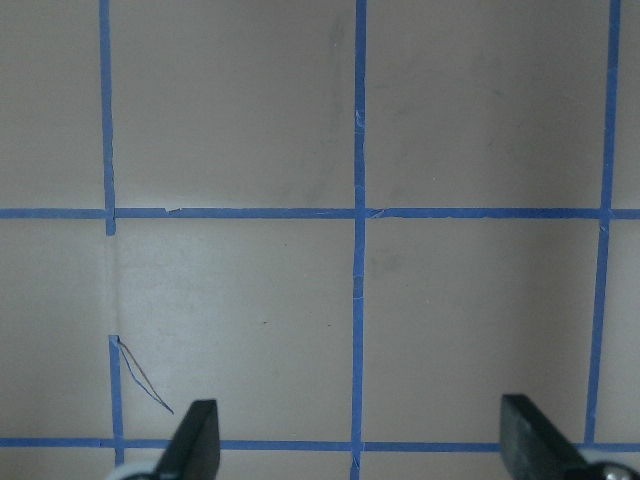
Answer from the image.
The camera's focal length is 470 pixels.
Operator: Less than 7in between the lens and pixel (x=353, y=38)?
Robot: no
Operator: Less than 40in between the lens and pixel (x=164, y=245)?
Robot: yes
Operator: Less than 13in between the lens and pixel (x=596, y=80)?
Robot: no
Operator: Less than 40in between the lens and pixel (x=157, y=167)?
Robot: yes
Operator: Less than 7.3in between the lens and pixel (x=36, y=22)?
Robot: no
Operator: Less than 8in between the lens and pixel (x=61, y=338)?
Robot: no
